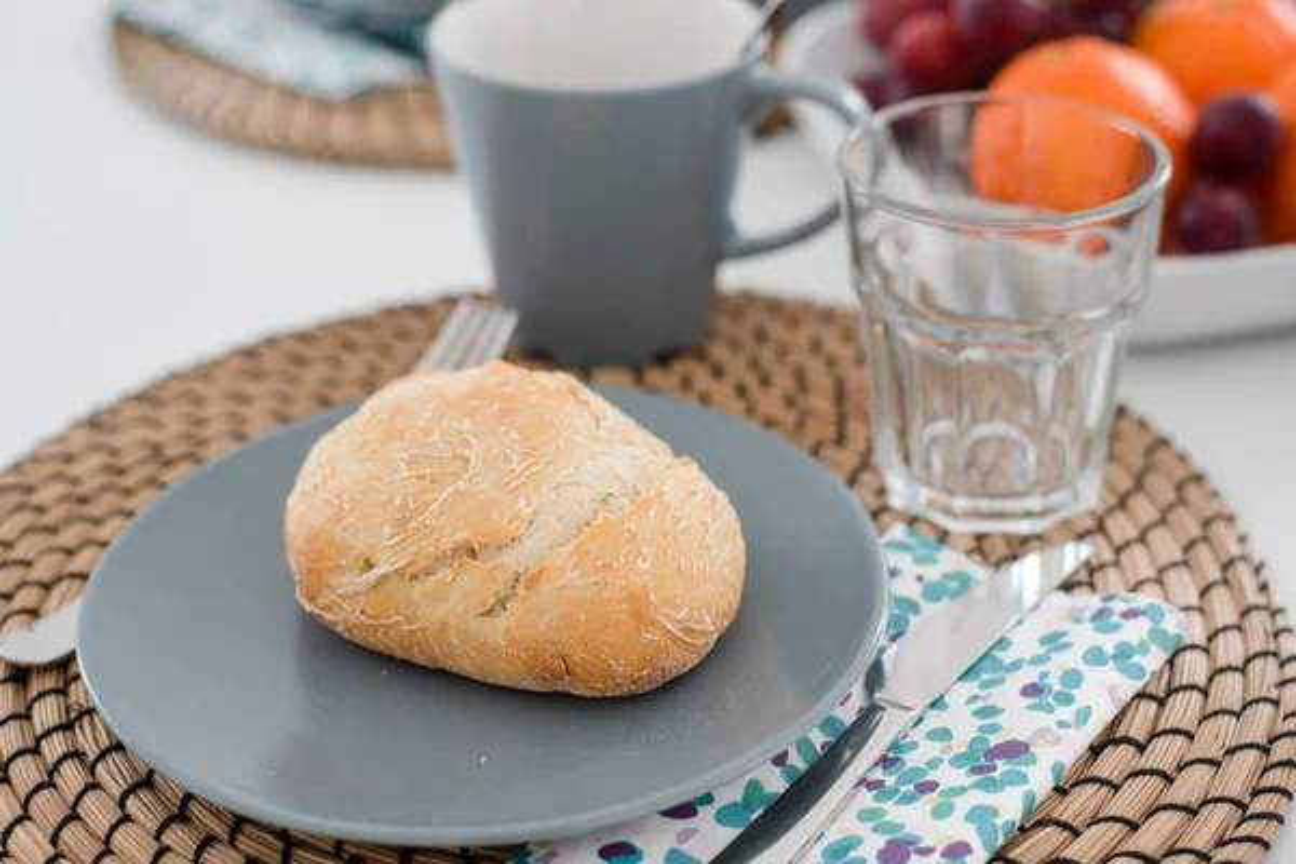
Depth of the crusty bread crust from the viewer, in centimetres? 55.0 centimetres
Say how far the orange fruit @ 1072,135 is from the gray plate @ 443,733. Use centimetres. 25.0 centimetres
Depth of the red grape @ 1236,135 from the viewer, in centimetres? 71.0 centimetres
